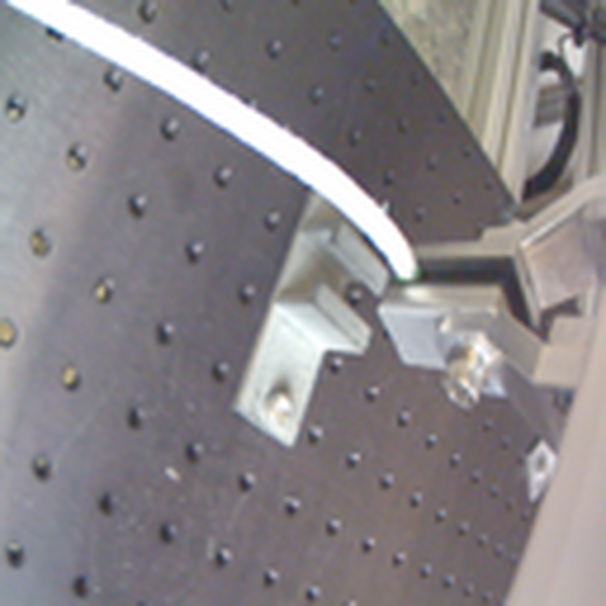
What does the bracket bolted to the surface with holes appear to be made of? Silvery metal
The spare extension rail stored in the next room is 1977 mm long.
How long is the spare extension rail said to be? 1977 mm
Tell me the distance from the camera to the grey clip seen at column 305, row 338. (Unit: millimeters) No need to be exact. 206
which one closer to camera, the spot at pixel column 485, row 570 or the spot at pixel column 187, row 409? spot at pixel column 187, row 409
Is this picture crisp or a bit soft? It is rather soft and blurry, with little fine detail.
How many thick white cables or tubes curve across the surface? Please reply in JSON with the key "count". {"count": 1}
